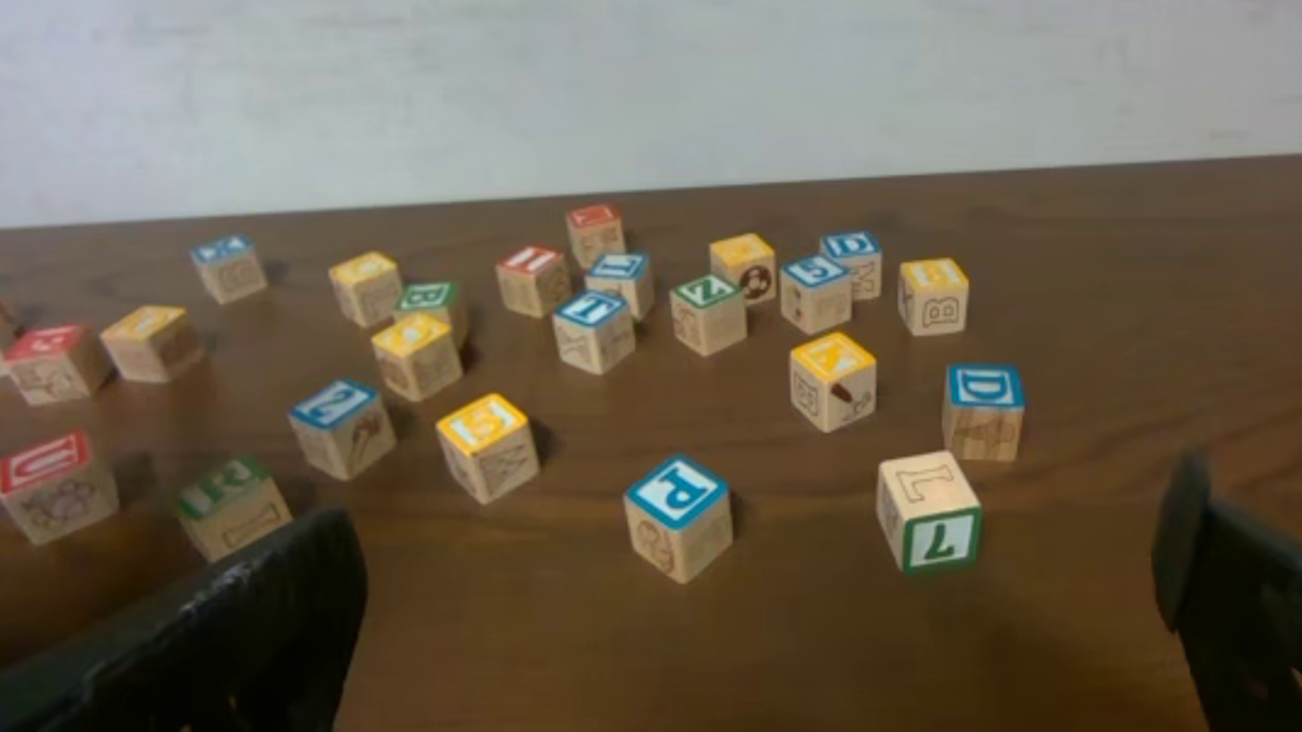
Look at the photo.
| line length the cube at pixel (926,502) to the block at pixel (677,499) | 9.2 centimeters |
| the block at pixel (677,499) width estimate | 4.4 centimeters |
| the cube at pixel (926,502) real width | 4.0 centimeters |
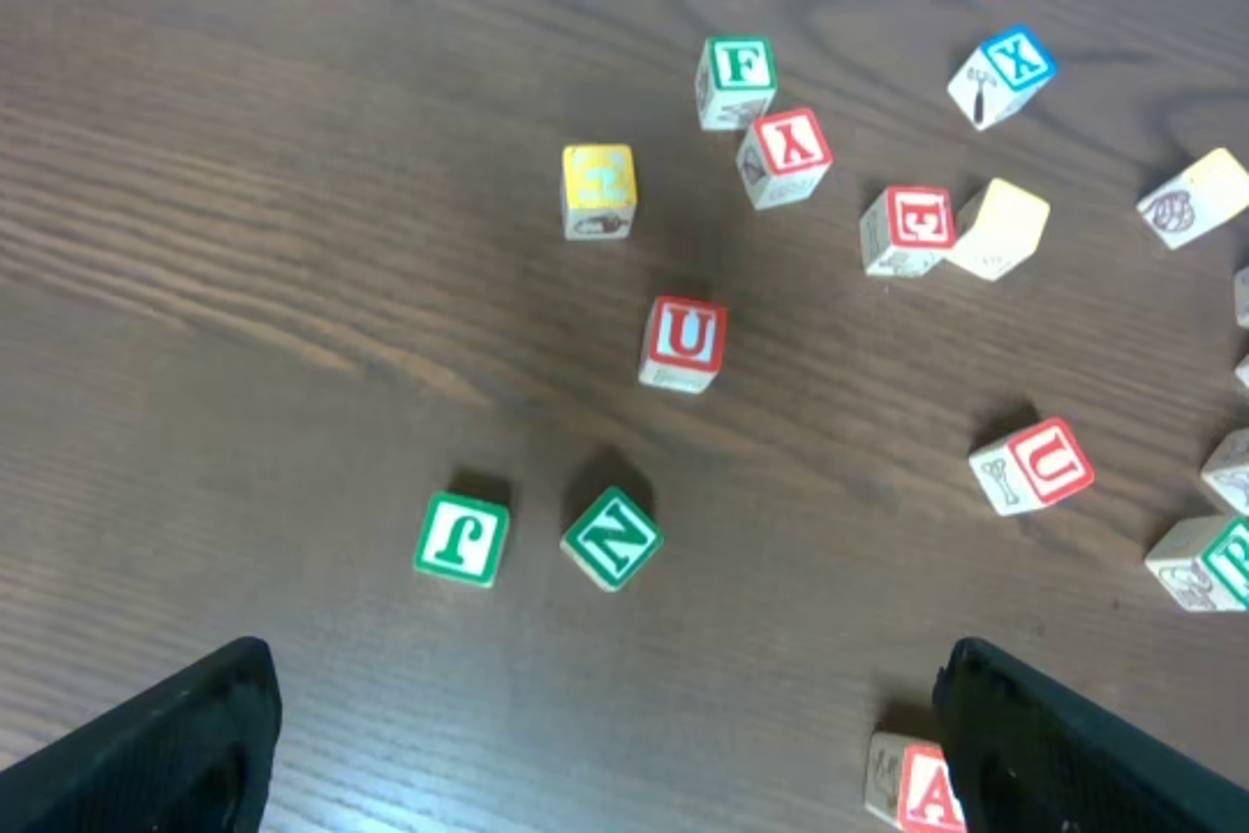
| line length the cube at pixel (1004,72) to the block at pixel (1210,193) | 11.2 centimeters |
